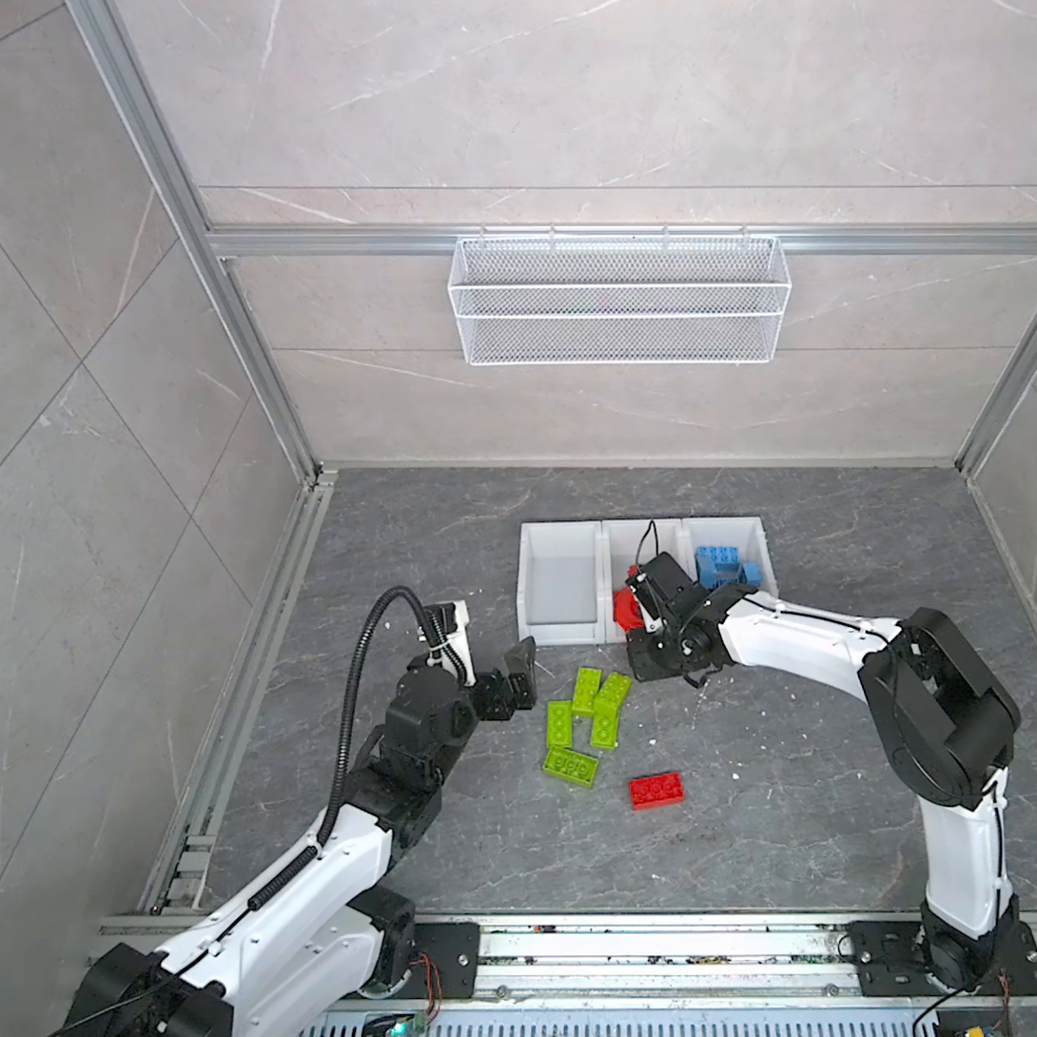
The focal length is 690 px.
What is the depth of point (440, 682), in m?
0.65
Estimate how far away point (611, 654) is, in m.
1.00
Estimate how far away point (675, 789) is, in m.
0.87
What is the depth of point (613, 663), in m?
0.99
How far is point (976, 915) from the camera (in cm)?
62.0
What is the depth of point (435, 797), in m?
0.64
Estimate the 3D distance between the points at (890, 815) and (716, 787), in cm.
21.3
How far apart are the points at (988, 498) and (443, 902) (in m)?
1.10
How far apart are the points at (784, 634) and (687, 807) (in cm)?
34.7
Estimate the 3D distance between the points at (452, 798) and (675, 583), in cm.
39.6
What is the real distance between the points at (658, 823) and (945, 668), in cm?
42.9
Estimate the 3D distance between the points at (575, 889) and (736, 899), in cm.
18.6
